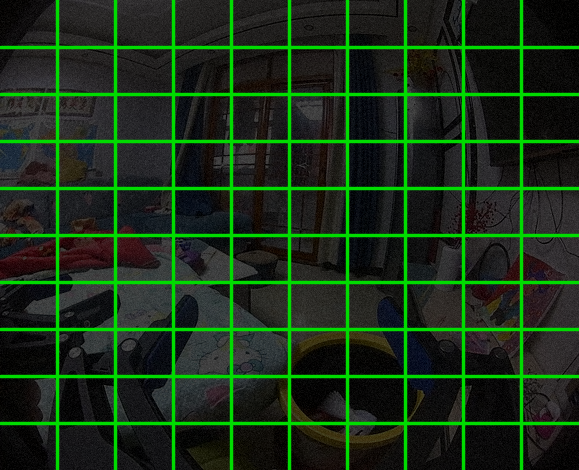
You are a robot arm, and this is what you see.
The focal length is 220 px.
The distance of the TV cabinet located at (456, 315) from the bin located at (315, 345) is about 23.4 in.
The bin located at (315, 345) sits 15.9 in from the camera.
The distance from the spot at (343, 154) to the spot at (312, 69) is 51.7 in.
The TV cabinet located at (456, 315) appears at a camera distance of 23.5 in.
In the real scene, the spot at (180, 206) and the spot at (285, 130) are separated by 61.0 in, point to point.
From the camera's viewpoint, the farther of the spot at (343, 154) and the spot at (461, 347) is the spot at (343, 154).
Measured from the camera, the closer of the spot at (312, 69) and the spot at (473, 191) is the spot at (473, 191).
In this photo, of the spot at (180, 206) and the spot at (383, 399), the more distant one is the spot at (180, 206).
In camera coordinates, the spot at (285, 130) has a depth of 96.3 in.
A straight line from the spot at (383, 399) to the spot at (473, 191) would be 48.8 in long.
